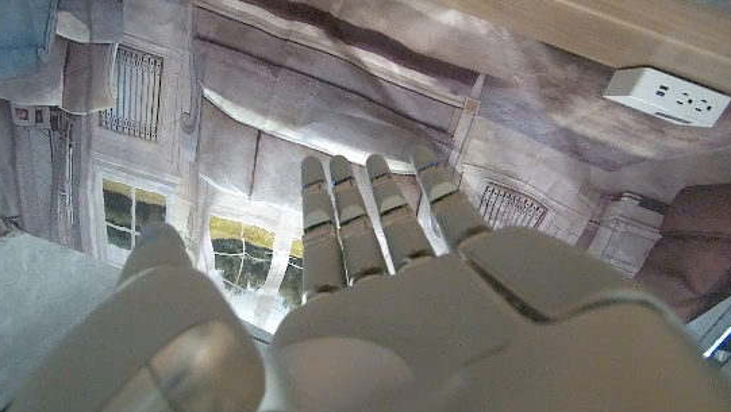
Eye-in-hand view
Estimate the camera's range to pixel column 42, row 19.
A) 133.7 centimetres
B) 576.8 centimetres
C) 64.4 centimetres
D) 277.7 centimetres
C) 64.4 centimetres
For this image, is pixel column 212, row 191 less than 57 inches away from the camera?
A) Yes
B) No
A) Yes
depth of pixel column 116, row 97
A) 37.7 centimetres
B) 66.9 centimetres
B) 66.9 centimetres
